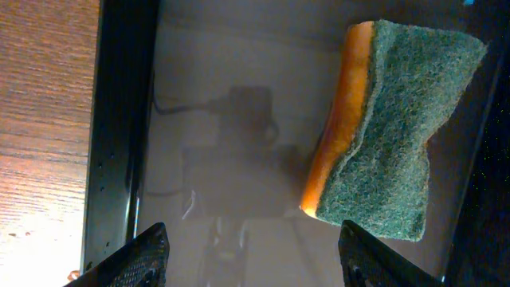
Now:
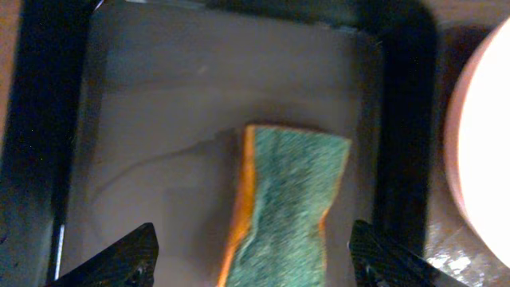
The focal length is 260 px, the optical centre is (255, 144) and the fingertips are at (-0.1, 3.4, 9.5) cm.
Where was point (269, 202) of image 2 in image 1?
[377, 114]
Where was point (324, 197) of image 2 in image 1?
[442, 112]
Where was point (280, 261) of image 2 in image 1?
[388, 177]
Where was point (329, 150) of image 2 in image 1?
[463, 54]
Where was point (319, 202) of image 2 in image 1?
[436, 118]
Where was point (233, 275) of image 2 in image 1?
[331, 188]
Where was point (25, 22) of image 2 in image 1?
out of view
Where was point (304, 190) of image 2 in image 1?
[427, 99]
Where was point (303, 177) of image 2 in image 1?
[428, 83]
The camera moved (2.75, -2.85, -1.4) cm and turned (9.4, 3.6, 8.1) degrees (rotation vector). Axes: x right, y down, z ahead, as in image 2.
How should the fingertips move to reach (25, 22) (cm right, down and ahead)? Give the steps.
Match in image 1: out of view, so can't triangulate
Depth: about 12.1 cm
Right of the camera = (x - centre x) * depth / focal length = (25 - 255) * 12.1 / 260 = -10.7 cm
Down from the camera = (y - centre y) * depth / focal length = (22 - 144) * 12.1 / 260 = -5.7 cm
From the fingertips = (right, down, depth) - fingertips = (-10.7, -5.7, 12.1) - (-0.1, 3.4, 9.5) = (-10.6, -9.1, 2.6) cm
Between the fingers? no
